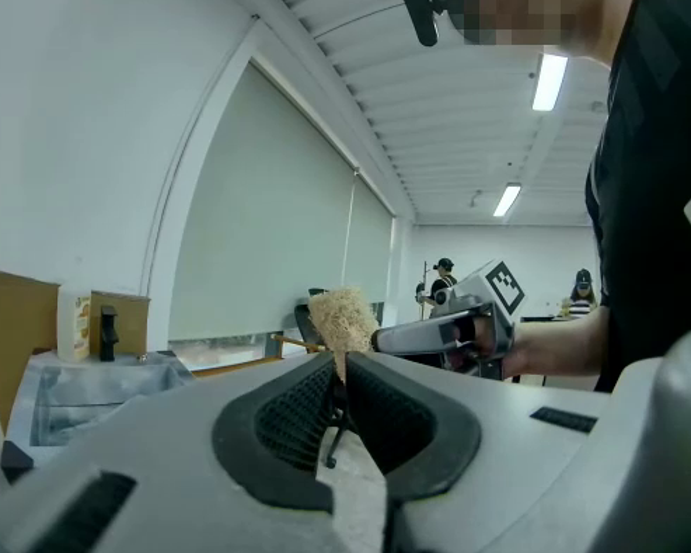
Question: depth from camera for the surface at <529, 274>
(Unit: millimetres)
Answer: about 3463 mm

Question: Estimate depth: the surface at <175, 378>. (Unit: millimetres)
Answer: about 540 mm

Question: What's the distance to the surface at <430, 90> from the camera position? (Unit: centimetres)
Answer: about 148.6 cm

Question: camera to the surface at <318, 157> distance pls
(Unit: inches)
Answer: about 72.0 in

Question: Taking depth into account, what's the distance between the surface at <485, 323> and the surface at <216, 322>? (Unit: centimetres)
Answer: about 128.5 cm

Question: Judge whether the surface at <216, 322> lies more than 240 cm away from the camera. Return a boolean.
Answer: false

